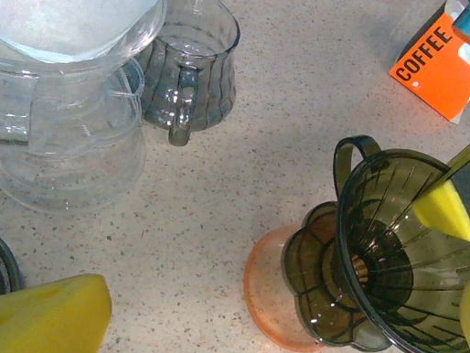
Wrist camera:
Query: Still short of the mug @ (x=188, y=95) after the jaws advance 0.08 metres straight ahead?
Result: yes
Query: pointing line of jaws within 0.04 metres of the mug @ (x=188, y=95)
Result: no
